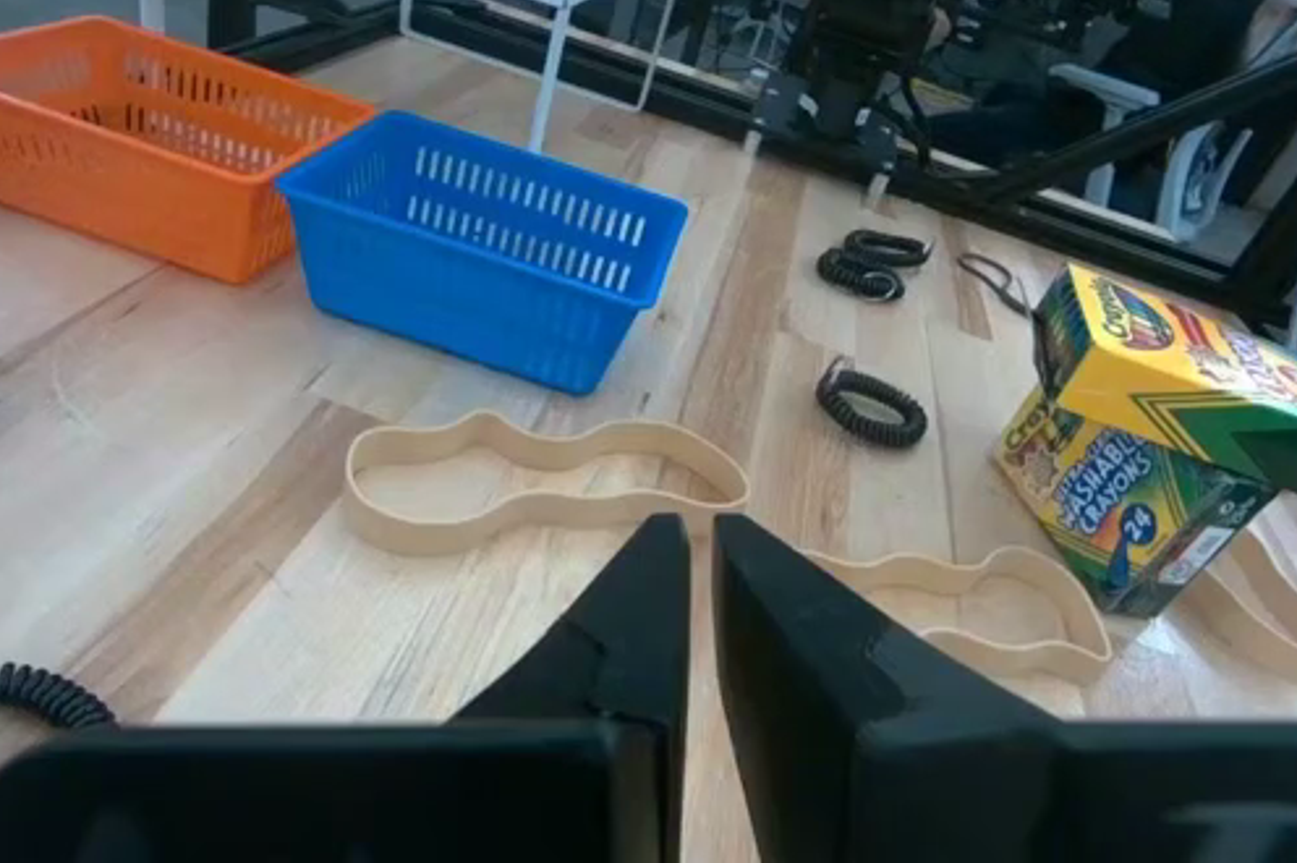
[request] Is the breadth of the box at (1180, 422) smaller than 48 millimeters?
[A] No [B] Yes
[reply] [A] No
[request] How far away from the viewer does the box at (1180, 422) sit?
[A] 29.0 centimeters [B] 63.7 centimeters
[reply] [A] 29.0 centimeters
